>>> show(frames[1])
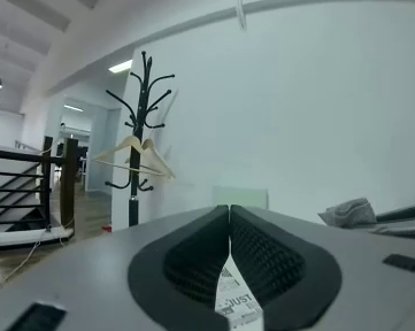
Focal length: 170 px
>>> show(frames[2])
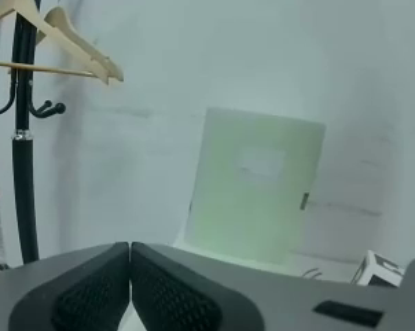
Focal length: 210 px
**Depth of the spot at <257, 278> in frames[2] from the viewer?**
approximately 8.6 centimeters

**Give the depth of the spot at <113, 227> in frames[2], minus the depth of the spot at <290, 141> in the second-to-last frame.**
-15.2 centimeters

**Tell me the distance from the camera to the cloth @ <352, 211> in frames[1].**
approximately 14.2 centimeters

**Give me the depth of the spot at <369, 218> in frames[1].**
approximately 13.4 centimeters

